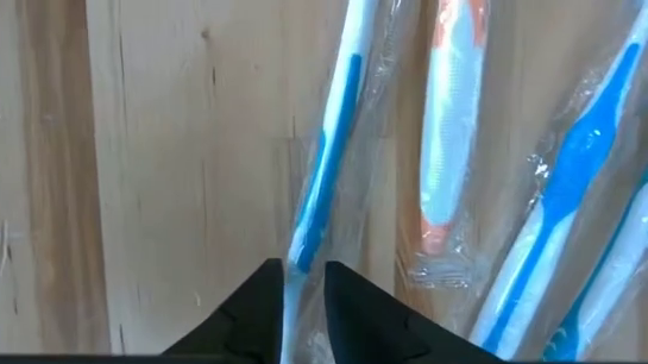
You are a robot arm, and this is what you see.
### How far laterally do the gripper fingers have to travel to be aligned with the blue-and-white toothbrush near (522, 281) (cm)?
Measured sideways from the fingers, the position of the blue-and-white toothbrush near (522, 281) is 7.7 cm to the right.

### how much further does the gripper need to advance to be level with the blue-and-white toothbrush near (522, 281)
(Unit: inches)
In the gripper's forward direction, the gap from the tips to the blue-and-white toothbrush near (522, 281) measures 0.8 in.

